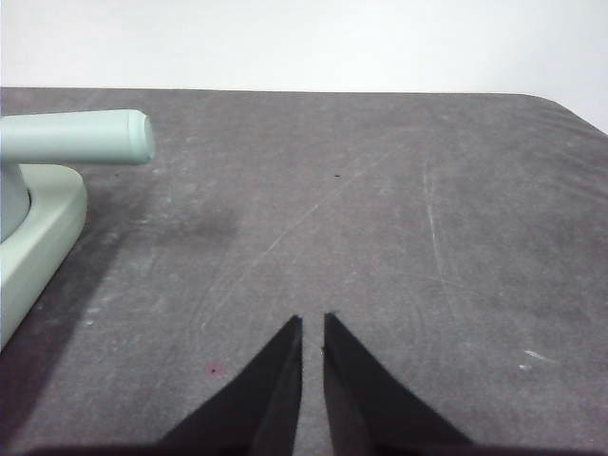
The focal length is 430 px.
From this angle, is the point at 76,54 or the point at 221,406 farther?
the point at 76,54

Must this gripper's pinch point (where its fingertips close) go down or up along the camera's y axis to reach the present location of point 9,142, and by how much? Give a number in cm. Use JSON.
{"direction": "up", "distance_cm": 7.5}

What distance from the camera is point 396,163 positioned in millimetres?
490

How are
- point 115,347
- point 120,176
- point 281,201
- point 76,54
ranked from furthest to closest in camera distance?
1. point 76,54
2. point 120,176
3. point 281,201
4. point 115,347

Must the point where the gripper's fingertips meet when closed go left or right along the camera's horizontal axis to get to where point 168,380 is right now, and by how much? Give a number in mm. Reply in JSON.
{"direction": "left", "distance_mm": 82}

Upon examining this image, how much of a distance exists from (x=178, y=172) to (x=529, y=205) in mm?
357

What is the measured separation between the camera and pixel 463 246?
1.192 feet

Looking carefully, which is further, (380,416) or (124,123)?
(124,123)

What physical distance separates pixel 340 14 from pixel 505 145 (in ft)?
1.025

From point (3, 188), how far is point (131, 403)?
5.63 inches

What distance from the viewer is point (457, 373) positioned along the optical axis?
10.05 inches

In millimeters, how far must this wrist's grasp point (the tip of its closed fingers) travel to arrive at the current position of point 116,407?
162

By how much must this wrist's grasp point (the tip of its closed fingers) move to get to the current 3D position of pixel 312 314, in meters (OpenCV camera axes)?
(-0.001, 0.030, 0.167)

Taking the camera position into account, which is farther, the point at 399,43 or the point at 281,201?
the point at 399,43

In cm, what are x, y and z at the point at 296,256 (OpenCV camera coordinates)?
(-1.2, 2.4, 34.2)

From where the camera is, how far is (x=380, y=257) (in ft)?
1.131

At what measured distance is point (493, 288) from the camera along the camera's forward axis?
12.61 inches

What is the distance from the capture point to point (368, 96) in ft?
2.284

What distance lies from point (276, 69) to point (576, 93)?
1.657 feet

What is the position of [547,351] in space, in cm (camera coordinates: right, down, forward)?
(14.9, 7.9, 27.3)

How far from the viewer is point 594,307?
308 millimetres

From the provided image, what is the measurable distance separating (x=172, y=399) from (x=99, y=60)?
0.608 m

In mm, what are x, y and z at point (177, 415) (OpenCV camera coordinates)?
(-70, 99, 226)

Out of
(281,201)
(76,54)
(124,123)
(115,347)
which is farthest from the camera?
(76,54)

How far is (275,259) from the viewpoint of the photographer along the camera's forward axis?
33.6 centimetres

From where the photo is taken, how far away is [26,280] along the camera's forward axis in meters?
0.242

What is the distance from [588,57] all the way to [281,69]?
49.7 centimetres
